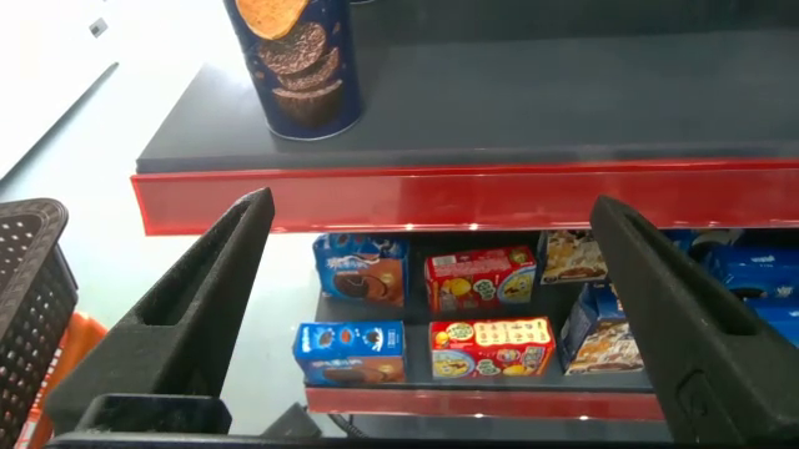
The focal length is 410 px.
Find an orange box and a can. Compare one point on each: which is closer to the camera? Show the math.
Orange box: pixel (483, 348), depth ≈ 46.8 cm
Can: pixel (292, 31), depth ≈ 20.2 cm
Comparison: 20.2 < 46.8
Closer: can
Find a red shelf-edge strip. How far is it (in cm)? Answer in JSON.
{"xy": [692, 192], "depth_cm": 24.0}
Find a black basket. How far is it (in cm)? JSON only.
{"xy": [38, 281], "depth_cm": 26.9}
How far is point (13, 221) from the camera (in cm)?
30.4
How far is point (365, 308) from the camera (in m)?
0.58
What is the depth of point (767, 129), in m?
0.24
